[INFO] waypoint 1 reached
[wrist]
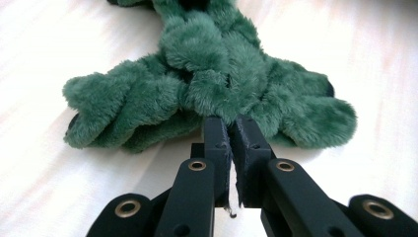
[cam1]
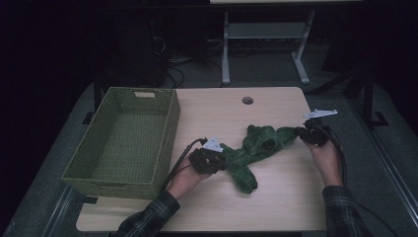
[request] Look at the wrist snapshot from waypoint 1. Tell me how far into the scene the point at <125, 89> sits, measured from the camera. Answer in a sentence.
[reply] It's about 10.6 centimetres away.
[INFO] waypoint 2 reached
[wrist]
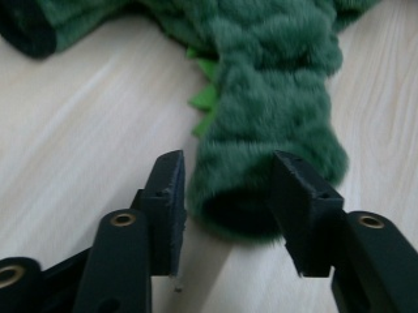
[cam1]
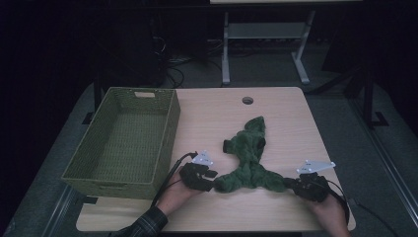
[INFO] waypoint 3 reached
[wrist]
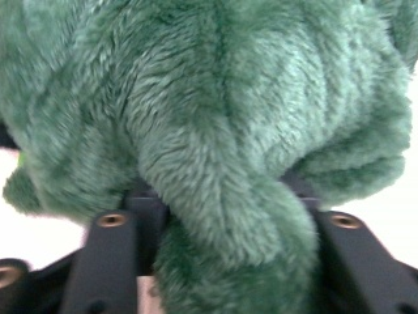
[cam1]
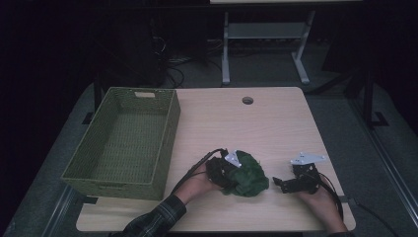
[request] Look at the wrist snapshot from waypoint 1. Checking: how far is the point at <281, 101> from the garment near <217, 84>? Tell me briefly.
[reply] About 4.8 centimetres.
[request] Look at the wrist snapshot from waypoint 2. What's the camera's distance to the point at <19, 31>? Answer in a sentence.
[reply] It's about 14.5 centimetres away.
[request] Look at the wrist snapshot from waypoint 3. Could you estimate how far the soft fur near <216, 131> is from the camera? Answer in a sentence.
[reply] I'd say 7.6 centimetres.
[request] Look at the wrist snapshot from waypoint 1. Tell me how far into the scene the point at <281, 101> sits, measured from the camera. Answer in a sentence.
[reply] I'd say 12.9 centimetres.
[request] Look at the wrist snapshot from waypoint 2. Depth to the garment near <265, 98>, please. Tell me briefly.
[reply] Maybe 11.5 centimetres.
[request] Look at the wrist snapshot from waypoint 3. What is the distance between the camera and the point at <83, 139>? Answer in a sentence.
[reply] I'd say 8.7 centimetres.
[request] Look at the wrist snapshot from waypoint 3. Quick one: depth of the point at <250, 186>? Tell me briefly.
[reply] Approximately 7.4 centimetres.
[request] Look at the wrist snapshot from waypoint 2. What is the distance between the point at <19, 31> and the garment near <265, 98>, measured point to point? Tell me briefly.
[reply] Best guess: 13.3 centimetres.
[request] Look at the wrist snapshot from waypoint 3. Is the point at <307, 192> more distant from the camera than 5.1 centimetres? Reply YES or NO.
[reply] YES.
